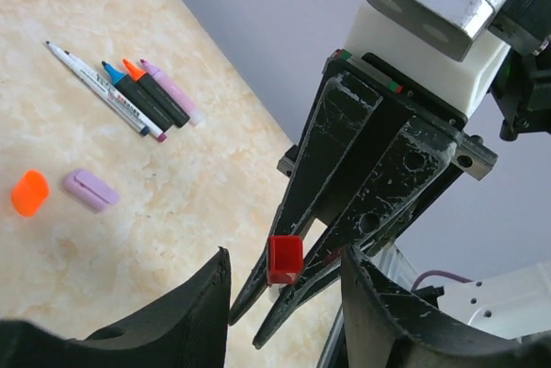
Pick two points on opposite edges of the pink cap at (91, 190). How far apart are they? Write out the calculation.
Physical size ≈ 4.3 cm
Endpoints: (69, 173), (110, 205)
Apparent size = √((110 - 69)² + (205 - 173)²) = 52 px
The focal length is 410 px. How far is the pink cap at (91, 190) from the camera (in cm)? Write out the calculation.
Distance from the camera = focal length · physical size / apparent size = 410 · 4.3 / 52 = 33.9 cm
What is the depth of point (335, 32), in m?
0.658
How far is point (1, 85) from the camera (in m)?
0.359
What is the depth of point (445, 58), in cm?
15.5
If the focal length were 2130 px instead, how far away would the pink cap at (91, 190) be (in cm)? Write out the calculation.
Distance from the camera = focal length · physical size / apparent size = 2130 · 4.3 / 52 = 176.1 cm
